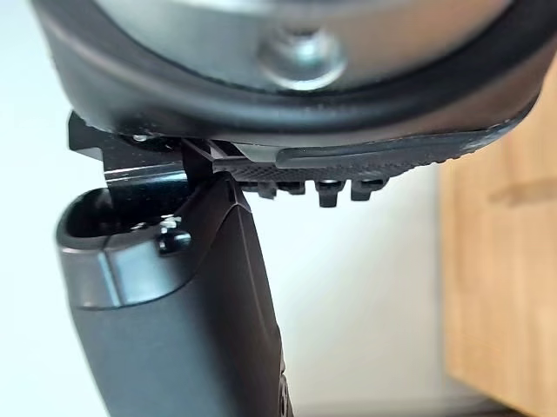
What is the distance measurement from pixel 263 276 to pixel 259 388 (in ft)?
0.099

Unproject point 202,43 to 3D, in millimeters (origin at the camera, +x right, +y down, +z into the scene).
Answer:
(-12, -26, 40)

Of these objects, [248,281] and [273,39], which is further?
[248,281]

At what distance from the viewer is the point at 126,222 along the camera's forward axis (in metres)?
0.063

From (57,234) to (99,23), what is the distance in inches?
1.50

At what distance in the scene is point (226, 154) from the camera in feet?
0.227

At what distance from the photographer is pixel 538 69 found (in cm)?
4.8

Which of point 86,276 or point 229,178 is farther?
point 229,178

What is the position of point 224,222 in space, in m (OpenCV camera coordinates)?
(-0.014, 0.003, 0.062)

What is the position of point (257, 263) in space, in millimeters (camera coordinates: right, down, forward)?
(-8, 16, 80)

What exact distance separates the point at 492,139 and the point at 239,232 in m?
0.066

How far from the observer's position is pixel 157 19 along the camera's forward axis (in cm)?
3.9

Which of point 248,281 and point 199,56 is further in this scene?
point 248,281

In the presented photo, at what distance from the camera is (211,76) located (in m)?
0.044

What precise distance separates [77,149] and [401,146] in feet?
0.259

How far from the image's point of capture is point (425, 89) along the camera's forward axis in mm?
47

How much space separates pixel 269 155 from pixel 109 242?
0.125 feet

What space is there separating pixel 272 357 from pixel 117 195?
63 mm

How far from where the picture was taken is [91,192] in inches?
2.44

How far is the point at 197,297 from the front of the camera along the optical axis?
50 millimetres

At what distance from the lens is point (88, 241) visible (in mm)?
47
